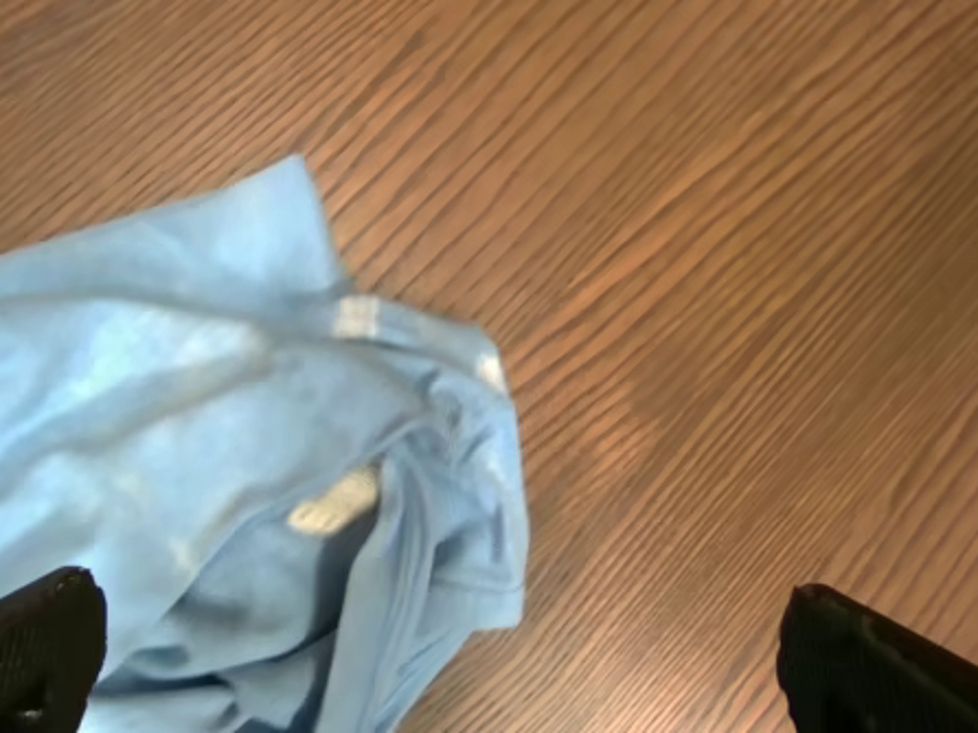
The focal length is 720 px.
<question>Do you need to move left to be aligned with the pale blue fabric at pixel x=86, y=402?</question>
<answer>Yes.</answer>
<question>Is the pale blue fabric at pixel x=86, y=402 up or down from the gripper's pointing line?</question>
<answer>Down.</answer>
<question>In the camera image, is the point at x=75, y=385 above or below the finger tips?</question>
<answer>Above.</answer>
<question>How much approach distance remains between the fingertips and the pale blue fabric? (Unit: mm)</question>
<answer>Around 129 millimeters.</answer>
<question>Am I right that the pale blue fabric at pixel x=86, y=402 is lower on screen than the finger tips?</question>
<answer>No.</answer>
